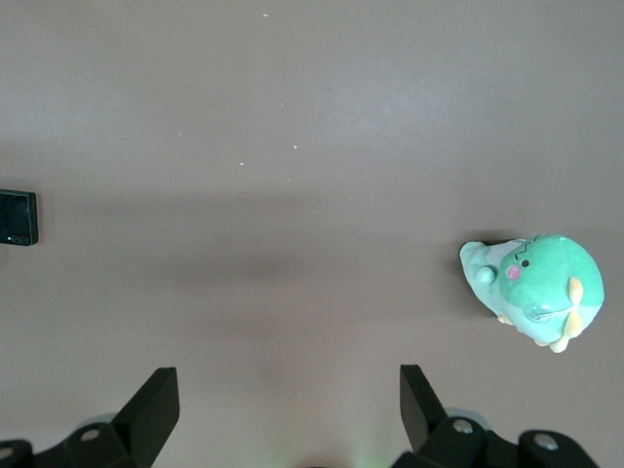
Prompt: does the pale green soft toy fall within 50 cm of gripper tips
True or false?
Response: true

